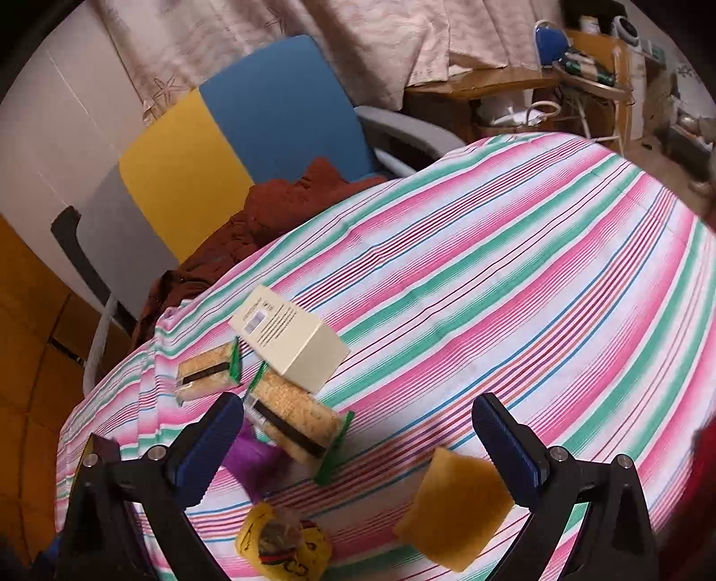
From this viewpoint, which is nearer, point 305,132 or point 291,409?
point 291,409

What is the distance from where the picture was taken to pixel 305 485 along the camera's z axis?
0.596 feet

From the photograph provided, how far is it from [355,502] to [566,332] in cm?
20.5

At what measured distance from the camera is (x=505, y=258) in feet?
0.747

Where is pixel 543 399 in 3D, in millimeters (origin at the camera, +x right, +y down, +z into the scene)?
(131, 61, 154)

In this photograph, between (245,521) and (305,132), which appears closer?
(245,521)

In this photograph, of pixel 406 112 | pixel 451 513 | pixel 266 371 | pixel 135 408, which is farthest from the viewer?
pixel 406 112

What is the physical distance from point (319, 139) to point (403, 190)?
0.555 m

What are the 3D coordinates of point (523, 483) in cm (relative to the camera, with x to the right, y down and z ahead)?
(5.1, 5.3, 6.1)

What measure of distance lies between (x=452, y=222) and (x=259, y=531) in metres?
0.327

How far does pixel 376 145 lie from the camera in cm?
75.8

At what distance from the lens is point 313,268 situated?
313 mm

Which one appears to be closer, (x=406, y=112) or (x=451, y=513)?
(x=451, y=513)

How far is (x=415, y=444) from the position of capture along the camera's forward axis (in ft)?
0.570

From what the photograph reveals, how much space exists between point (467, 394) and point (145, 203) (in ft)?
3.295

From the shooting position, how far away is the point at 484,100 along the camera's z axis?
594 millimetres

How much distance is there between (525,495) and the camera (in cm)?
5.7

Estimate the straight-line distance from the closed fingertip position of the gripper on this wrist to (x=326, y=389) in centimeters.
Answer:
10.4

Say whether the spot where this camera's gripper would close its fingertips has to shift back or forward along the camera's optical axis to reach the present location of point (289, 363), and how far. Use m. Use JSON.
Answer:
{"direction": "forward", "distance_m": 0.061}

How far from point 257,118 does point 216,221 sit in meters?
0.350

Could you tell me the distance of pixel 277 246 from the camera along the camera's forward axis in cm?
35.7

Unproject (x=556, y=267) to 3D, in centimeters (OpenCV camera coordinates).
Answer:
(18.0, -4.1, 20.0)

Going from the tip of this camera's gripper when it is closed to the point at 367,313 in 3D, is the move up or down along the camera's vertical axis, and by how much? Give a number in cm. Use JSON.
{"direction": "up", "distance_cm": 3.5}

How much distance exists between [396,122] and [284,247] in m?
0.453

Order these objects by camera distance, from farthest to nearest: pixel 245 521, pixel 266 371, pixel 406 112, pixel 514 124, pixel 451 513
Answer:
pixel 406 112 → pixel 514 124 → pixel 266 371 → pixel 245 521 → pixel 451 513

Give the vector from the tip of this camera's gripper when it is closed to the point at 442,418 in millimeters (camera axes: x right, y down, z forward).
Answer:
(58, 39, 48)

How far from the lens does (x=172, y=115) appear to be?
0.535 metres
